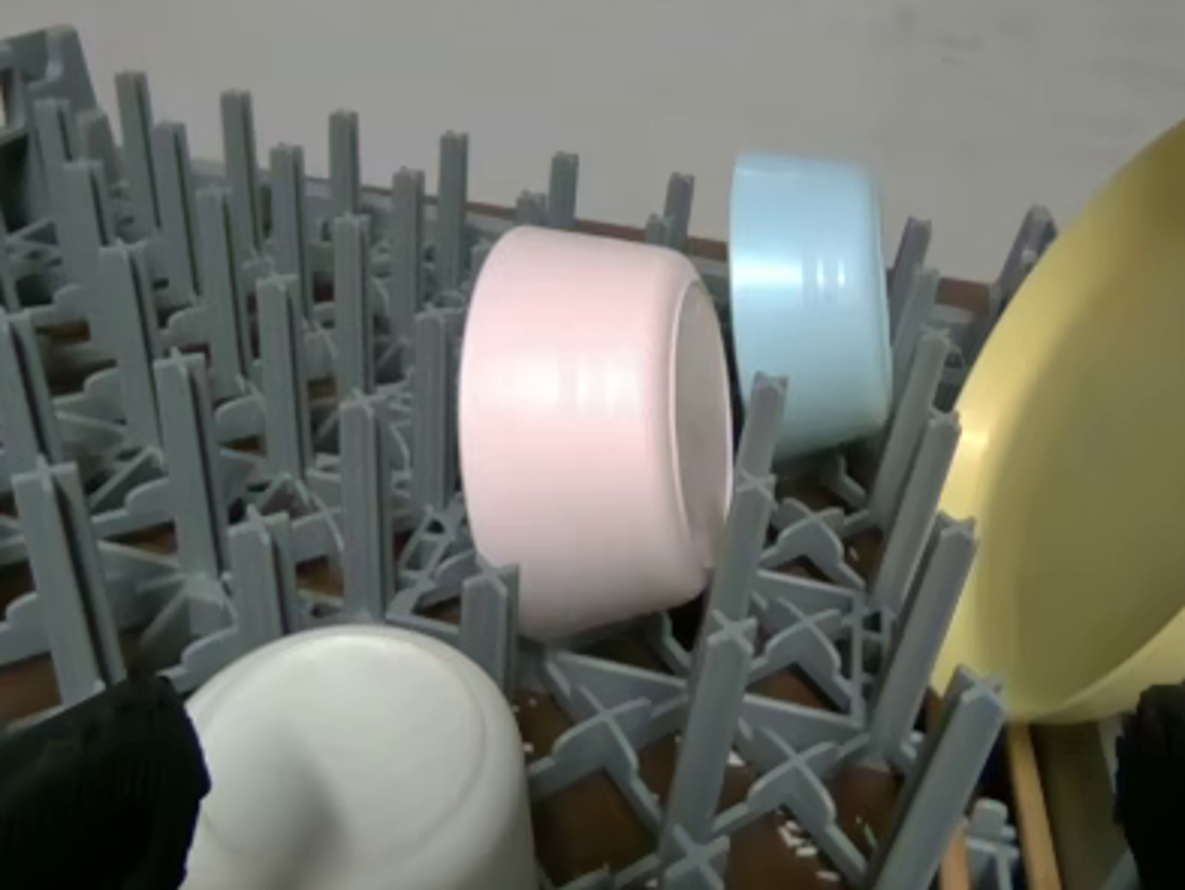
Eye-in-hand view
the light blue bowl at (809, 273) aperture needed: 5.0cm
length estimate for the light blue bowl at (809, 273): 10.0cm
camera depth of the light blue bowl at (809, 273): 31.6cm
